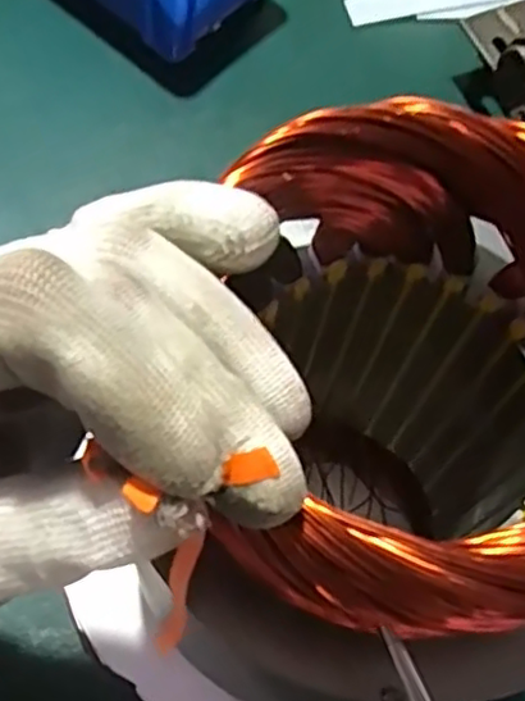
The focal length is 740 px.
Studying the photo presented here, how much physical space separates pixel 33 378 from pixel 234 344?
0.149 ft

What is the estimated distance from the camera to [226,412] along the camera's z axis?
0.469ft

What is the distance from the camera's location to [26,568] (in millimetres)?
142

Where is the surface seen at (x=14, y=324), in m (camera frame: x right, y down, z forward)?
(-0.042, -0.003, 0.124)

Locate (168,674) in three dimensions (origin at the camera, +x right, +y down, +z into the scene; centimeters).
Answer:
(-4.0, 14.1, 29.9)

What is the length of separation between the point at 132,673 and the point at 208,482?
0.204 meters

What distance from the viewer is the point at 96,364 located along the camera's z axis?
0.124 m

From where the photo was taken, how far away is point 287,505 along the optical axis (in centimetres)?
14.2

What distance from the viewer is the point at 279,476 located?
5.59 inches

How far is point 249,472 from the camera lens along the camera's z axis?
14.0 cm

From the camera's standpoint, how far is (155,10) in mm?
474

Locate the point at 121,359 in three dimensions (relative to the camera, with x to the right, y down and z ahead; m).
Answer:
(-0.024, 0.002, 0.126)

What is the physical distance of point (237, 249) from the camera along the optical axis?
0.165 metres

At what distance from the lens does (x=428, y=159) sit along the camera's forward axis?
21.6cm
